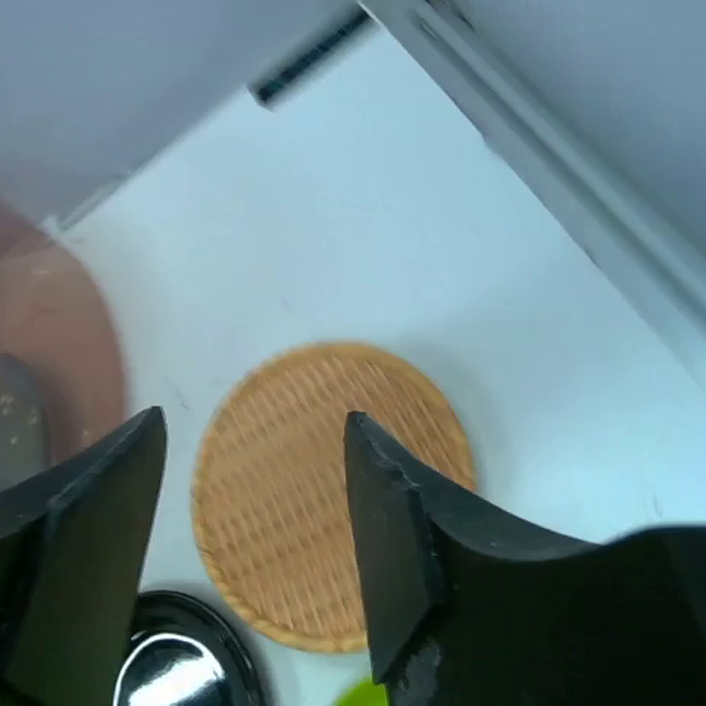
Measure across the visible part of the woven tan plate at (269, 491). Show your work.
Physical size ≈ 16.9 cm
Edge pixels: (236, 610), (403, 361)
Size in the image = √((403 - 236)² + (610 - 361)²) = 300 px
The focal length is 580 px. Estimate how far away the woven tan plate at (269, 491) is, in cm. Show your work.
Depth = focal length × physical size / size in the image = 580 × 16.9 / 300 = 32.7 cm
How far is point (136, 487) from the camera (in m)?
0.123
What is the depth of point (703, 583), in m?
0.032
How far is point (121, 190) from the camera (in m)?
0.508
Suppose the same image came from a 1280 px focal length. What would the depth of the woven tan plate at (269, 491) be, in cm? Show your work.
Depth = focal length × physical size / size in the image = 1280 × 16.9 / 300 = 72.1 cm
